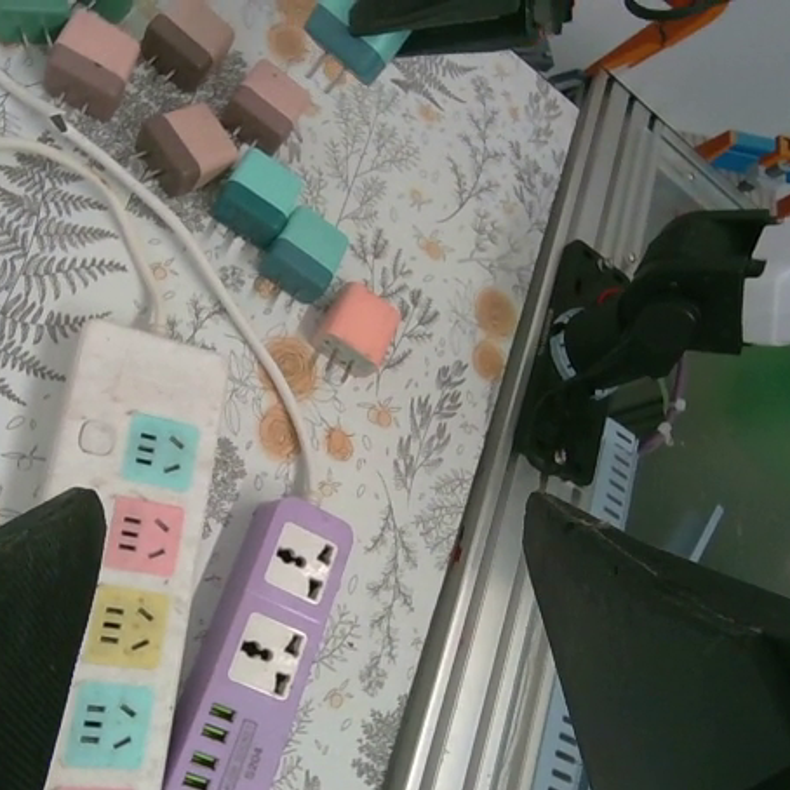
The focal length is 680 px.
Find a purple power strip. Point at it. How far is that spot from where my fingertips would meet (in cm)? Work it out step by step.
Where the fingertips would meet: at (310, 505), depth ≈ 14.9 cm
Purple power strip: at (239, 700), depth ≈ 32.5 cm
Ahead = object depth − fingertip depth = 32.5 − 14.9 = 17.6 cm
Right of the fingertips ≈ -3.3 cm
Down from the fingertips ≈ 11.6 cm
Total distance = √(ahead² + right² + down²) = √(17.6² + (-3.3)² + 11.6²) = 21.3 cm
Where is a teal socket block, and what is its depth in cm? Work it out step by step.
Position in the image: (254, 204)
Opposite edges: (236, 233), (281, 162)
Apparent size = √((281 − 236)² + (233 − 162)²) = 84 px
Real size ≈ 5.0 cm
Depth = focal length × real size / apparent size = 680 × 5.0 / 84 = 40.5 cm
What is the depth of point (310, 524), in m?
0.364
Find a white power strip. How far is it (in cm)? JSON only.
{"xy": [140, 421], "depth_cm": 33.5}
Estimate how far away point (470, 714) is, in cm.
41.6
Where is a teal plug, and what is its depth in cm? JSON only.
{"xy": [364, 56], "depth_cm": 33.7}
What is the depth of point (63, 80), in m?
0.380
